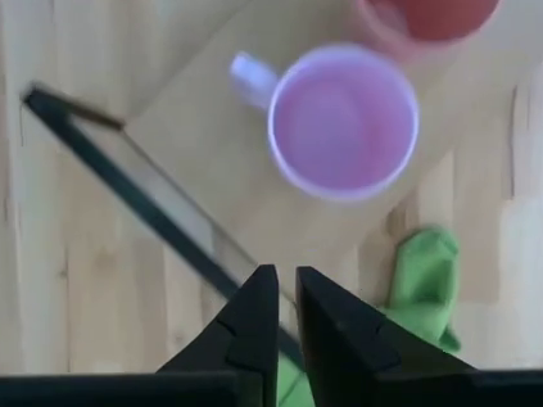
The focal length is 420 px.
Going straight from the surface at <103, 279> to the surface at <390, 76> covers 29.6 cm.
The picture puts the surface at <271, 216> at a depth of 33.8 cm.
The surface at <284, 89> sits 24.8 cm from the camera.
